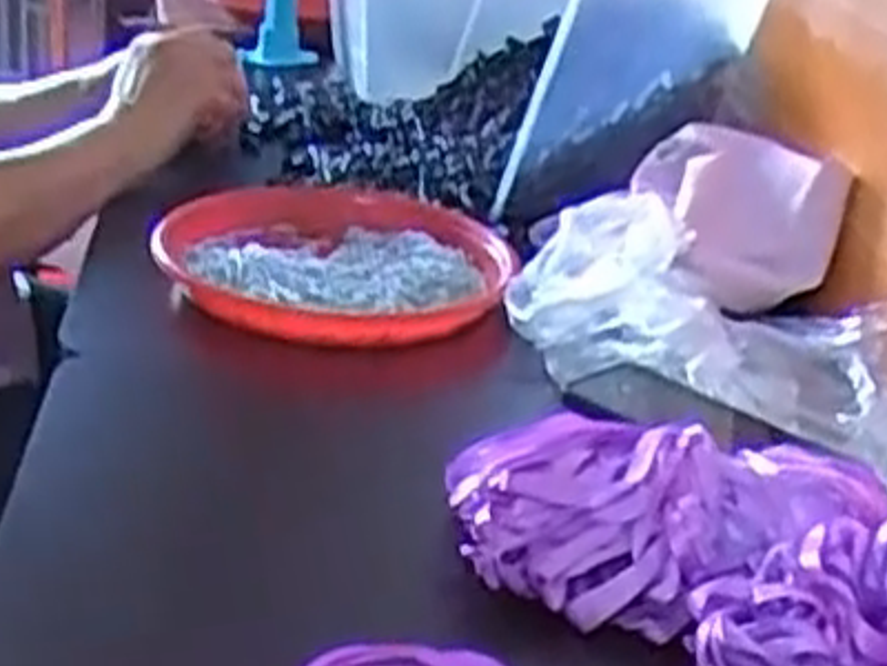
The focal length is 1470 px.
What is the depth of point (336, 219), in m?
0.984
